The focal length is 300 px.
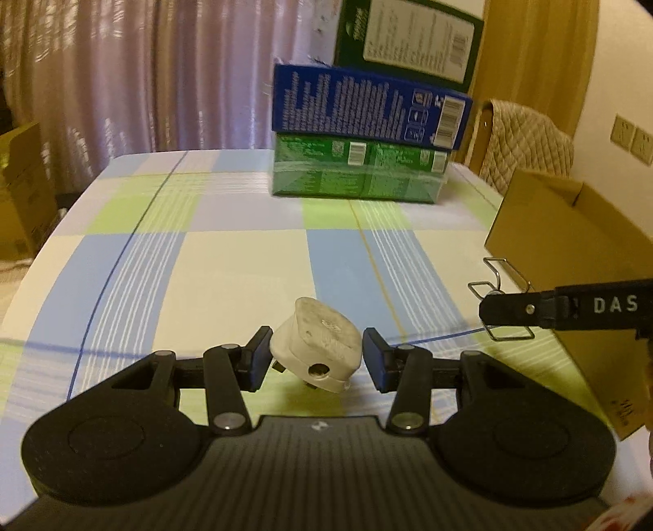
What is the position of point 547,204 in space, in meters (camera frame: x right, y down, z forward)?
(0.258, -0.063, 0.273)

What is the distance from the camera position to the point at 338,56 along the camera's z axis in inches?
12.13

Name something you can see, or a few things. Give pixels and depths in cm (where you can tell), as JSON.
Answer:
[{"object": "quilted cover", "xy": [526, 138], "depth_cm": 59.0}, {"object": "wire hook", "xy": [498, 280]}, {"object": "open cardboard box", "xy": [571, 253], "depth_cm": 24.4}, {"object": "white plug adapter", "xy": [316, 347], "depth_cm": 12.9}, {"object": "checked tablecloth", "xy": [229, 266], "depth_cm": 30.3}]

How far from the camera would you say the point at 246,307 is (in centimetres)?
26.6

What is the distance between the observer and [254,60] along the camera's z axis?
3.508 ft

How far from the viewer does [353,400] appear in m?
0.208

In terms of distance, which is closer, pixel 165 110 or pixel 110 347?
pixel 110 347

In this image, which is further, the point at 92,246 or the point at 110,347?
the point at 92,246

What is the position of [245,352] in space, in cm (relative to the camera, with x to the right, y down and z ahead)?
(-2.8, 3.5, 11.0)

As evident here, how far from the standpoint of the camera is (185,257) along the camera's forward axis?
304 mm

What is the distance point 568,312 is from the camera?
0.331 feet

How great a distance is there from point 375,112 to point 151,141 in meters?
1.218

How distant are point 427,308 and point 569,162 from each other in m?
0.794

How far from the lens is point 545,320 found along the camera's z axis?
0.115 metres

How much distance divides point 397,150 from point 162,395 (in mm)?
409

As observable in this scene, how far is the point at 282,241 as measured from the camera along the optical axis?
1.138 feet

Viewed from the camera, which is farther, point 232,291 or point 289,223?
point 289,223

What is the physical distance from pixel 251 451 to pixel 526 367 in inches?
11.60
